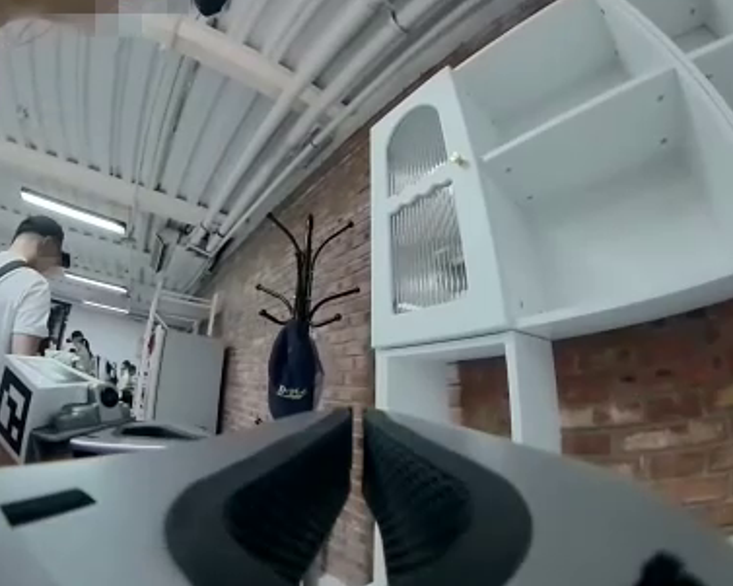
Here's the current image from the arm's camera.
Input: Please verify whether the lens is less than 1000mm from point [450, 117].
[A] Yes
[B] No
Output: [A]
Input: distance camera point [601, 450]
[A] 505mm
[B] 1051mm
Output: [A]
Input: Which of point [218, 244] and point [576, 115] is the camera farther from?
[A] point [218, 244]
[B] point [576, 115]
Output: [A]
